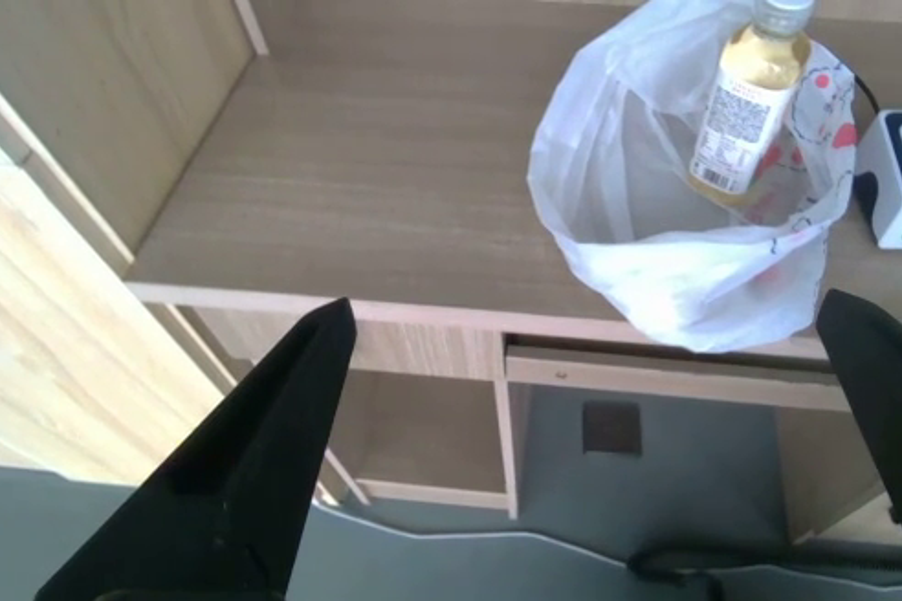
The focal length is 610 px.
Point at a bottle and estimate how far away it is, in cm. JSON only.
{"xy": [767, 52], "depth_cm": 44.0}
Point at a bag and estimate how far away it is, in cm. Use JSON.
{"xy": [704, 268], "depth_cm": 42.2}
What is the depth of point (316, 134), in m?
0.598
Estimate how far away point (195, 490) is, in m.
0.083
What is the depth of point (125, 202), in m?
0.503
